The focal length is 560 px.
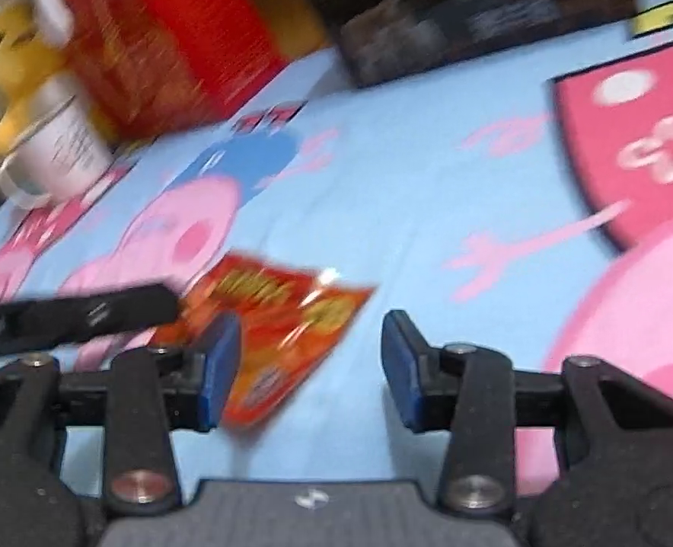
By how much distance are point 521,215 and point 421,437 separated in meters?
0.09

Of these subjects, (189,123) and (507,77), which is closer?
(507,77)

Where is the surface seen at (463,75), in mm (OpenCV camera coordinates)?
(75, -113, 309)

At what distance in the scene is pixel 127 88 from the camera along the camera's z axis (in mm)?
521

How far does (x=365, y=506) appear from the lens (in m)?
0.06

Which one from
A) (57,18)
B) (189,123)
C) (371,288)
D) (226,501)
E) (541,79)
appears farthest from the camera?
(189,123)

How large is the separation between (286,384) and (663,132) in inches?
6.64

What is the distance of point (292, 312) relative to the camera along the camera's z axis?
0.739 feet

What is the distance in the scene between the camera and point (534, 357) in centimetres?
15.6

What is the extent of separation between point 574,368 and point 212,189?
312 millimetres

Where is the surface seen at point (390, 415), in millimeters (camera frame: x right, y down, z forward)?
(17, 43, 169)

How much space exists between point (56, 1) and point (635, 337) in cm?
51.2

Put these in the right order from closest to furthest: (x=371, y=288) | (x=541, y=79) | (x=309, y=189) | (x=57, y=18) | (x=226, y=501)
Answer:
1. (x=226, y=501)
2. (x=371, y=288)
3. (x=541, y=79)
4. (x=309, y=189)
5. (x=57, y=18)

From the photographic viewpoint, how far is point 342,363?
0.20m

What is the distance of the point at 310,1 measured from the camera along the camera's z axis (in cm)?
33.9

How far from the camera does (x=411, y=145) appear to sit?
27.7cm

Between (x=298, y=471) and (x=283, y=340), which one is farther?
(x=283, y=340)

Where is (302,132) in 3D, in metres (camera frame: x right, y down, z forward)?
(-0.022, -0.091, 0.361)

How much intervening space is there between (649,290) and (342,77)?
315 millimetres

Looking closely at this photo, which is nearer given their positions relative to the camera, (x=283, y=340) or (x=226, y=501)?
(x=226, y=501)

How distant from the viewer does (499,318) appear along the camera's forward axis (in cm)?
17.2

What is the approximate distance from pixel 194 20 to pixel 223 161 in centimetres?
14.9

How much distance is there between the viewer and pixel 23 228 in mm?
556
